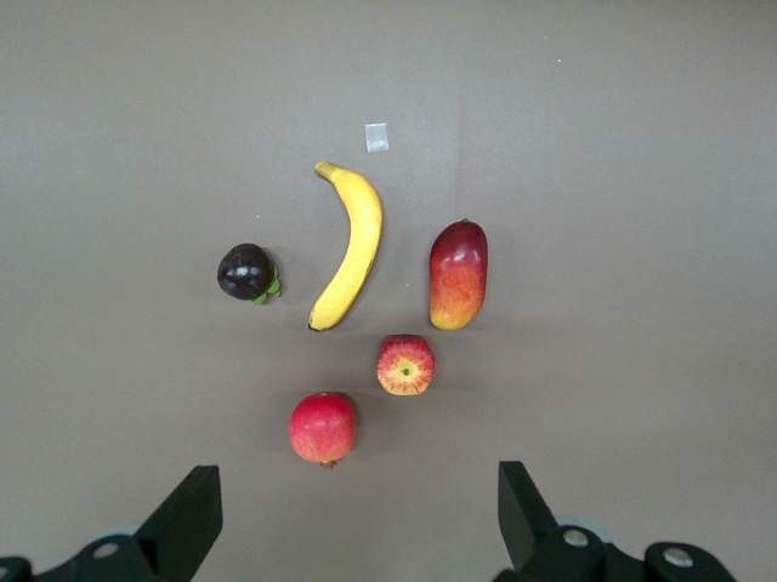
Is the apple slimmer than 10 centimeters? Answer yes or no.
yes
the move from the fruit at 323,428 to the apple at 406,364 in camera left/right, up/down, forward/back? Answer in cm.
9.0 centimeters to the right, 7.3 centimeters up, 1.2 centimeters back
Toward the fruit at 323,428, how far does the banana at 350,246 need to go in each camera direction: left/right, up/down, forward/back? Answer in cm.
3.0 centimeters to the left, 20.0 centimeters down, 0.2 centimeters forward
